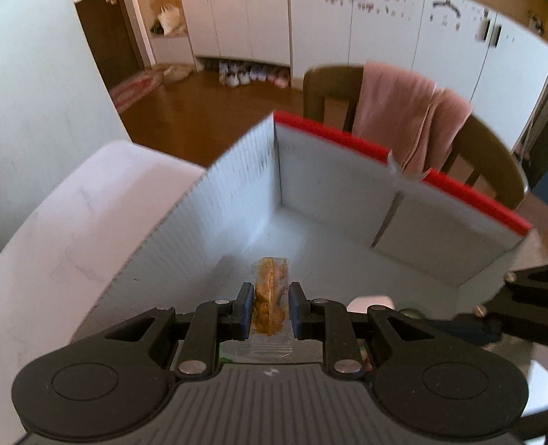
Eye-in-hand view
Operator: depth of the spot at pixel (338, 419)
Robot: 0.041 metres.
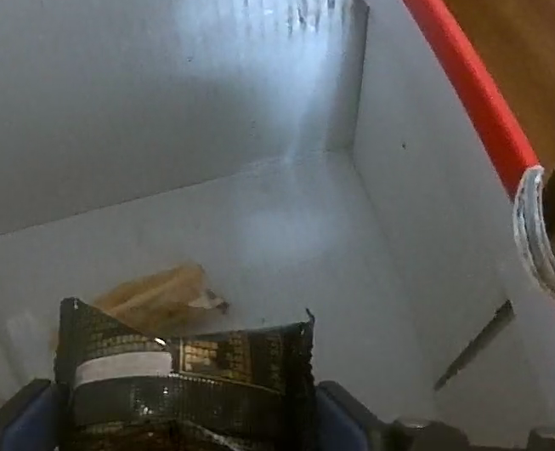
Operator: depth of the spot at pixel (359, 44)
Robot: 0.188 metres.
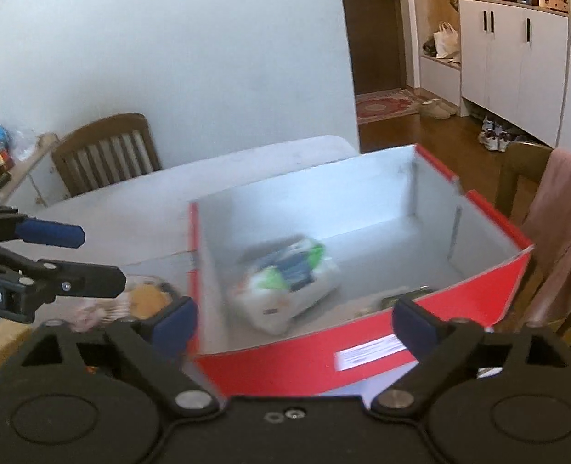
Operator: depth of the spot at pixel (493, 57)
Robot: 1.629 metres.
